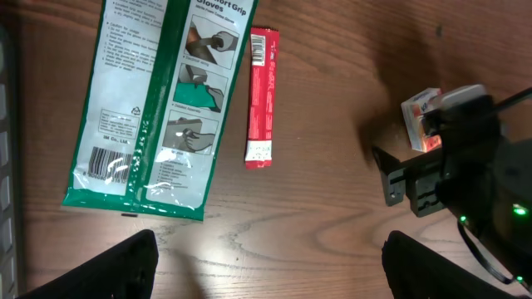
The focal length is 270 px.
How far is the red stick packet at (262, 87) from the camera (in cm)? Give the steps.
Physical size ≈ 15.5 cm
Opposite edges: (259, 166), (265, 28)
Apparent size = √((265 − 259)² + (166 − 28)²) = 138 px
Distance = focal length × physical size / apparent size = 270 × 15.5 / 138 = 30.3 cm
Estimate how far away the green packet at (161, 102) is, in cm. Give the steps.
Physical size ≈ 13.2 cm
Opposite edges: (88, 88), (225, 116)
Apparent size = √((225 − 88)² + (116 − 88)²) = 140 px
Distance = focal length × physical size / apparent size = 270 × 13.2 / 140 = 25.5 cm
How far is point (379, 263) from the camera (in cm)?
42.3
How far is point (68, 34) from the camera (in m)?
0.246
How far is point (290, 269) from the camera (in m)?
0.375
